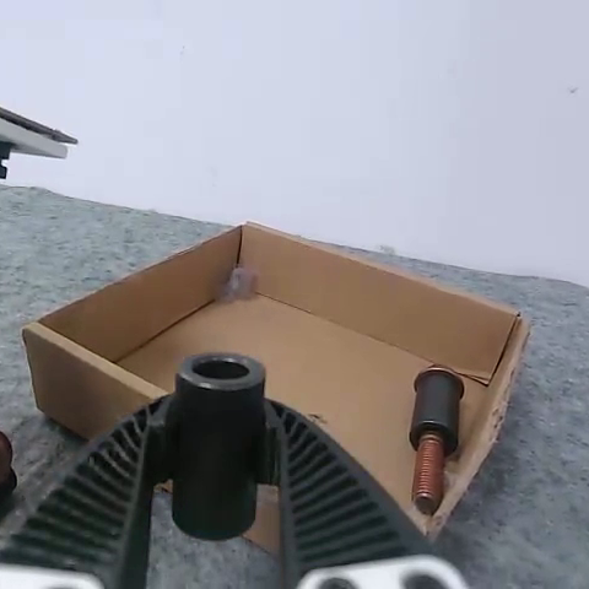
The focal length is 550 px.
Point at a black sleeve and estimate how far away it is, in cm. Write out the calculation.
Location: (217, 442)
Endpoints: (165, 450), (269, 442)
Apparent span = sqrt((269 - 165)^2 + (450 - 442)^2) = 104 px
Actual span: about 2.2 cm
Distance = focal length * actual span / apparent span = 550 * 2.2 / 104 = 11.6 cm
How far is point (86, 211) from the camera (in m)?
0.436
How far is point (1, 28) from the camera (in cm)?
43.7
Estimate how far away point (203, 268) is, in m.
0.287
